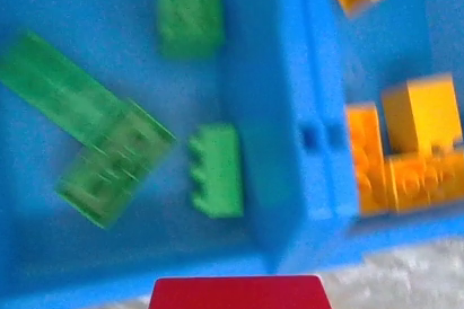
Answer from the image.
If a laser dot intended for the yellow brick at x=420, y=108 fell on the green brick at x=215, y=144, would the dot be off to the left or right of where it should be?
left

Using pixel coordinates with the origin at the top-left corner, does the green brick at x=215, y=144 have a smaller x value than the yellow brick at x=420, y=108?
yes

